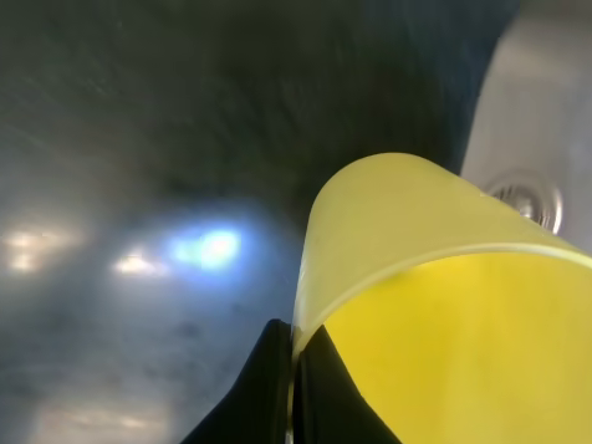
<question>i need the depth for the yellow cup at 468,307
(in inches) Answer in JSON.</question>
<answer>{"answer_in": 5.5}</answer>
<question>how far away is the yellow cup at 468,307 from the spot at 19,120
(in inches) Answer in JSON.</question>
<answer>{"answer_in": 6.5}</answer>
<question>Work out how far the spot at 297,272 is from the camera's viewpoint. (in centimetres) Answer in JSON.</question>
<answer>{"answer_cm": 17.7}</answer>
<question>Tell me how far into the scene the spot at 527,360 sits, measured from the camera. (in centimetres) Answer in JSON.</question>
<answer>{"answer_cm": 11.7}</answer>
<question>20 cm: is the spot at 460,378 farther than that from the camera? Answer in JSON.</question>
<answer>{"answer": false}</answer>
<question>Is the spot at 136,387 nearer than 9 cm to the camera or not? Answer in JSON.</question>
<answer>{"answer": false}</answer>
